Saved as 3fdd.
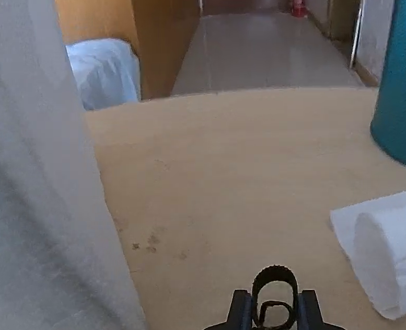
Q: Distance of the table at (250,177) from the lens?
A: The range from the camera to the table at (250,177) is 20.2 centimetres.
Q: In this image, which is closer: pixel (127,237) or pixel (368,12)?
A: Of the two, pixel (127,237) and pixel (368,12), the one nearest the camera is pixel (127,237).
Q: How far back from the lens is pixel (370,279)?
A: Pixel (370,279) appears at a camera distance of 12.2 centimetres.
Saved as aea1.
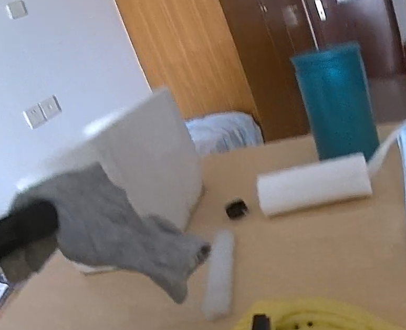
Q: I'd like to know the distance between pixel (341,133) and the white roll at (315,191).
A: The direct distance between pixel (341,133) and the white roll at (315,191) works out to 9.8 centimetres.
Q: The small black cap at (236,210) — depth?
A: From where the picture was taken, the small black cap at (236,210) is about 36.7 centimetres away.
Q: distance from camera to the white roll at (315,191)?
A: Seen from the camera, the white roll at (315,191) lies at a depth of 30.8 centimetres.
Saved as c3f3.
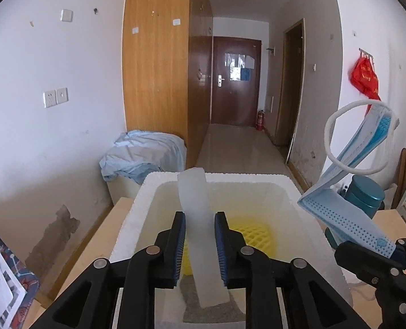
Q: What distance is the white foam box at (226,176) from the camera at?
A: The white foam box at (226,176) sits 20.6 centimetres from the camera.
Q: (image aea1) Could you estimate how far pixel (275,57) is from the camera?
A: Seen from the camera, pixel (275,57) lies at a depth of 215.2 centimetres.
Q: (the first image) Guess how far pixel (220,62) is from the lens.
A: Pixel (220,62) is at a depth of 231.7 centimetres.
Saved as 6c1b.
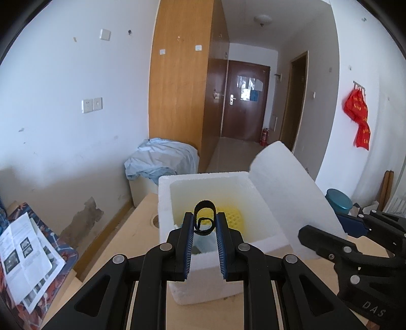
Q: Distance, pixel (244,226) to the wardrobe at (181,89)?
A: As the crow flies, pixel (244,226) to the wardrobe at (181,89) is 139.6 centimetres.
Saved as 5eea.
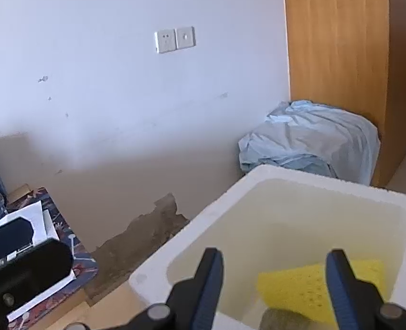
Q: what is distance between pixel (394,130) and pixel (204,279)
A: The straight-line distance between pixel (394,130) and pixel (204,279) is 176.6 centimetres.
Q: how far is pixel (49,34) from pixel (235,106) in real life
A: distance from pixel (235,106) to pixel (49,34) is roughly 90.0 centimetres
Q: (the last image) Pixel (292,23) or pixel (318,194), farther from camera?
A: Between pixel (292,23) and pixel (318,194), the more distant from the lens is pixel (292,23).
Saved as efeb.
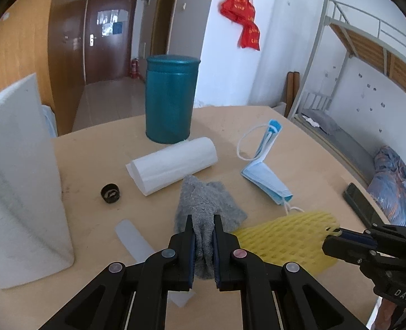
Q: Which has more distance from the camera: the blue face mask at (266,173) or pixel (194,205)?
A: Out of pixel (194,205) and the blue face mask at (266,173), the one further from the camera is the blue face mask at (266,173).
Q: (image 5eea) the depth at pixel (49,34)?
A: The estimated depth of pixel (49,34) from the camera is 76.3 centimetres.
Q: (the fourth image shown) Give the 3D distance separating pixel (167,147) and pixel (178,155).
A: The distance from pixel (167,147) to pixel (178,155) is 20.0 centimetres.
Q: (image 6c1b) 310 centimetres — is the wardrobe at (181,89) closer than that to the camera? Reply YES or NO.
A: YES.
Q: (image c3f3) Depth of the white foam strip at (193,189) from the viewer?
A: The distance from the camera to the white foam strip at (193,189) is 13.0 centimetres.
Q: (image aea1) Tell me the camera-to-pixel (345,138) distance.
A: From where the picture was taken, pixel (345,138) is about 35.9 centimetres away.
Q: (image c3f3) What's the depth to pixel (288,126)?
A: Pixel (288,126) is at a depth of 257.0 centimetres.
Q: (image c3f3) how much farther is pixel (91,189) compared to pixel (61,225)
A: Subtracting the depth of pixel (61,225) from that of pixel (91,189) gives 31.6 centimetres.
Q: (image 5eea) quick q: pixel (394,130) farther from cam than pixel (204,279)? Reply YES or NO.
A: YES.
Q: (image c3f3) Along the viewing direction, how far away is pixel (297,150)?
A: The z-distance from the camera to pixel (297,150) is 193.1 centimetres.
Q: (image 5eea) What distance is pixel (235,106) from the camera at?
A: The range from the camera to pixel (235,106) is 137.2 centimetres.
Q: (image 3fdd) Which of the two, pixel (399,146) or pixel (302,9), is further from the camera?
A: Between pixel (399,146) and pixel (302,9), the object deeper in the scene is pixel (302,9).
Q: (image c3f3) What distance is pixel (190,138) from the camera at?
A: The estimated depth of pixel (190,138) from the camera is 163.1 centimetres.
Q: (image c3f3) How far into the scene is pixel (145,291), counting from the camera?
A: The range from the camera to pixel (145,291) is 5.0 centimetres.
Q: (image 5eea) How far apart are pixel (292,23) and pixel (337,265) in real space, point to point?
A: The actual distance between pixel (292,23) and pixel (337,265) is close to 162.7 centimetres.
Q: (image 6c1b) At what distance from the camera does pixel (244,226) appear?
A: From the lens, pixel (244,226) is about 28.6 centimetres away.
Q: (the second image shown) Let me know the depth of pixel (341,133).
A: Along the camera's viewing axis, pixel (341,133) is 35.9 centimetres out.
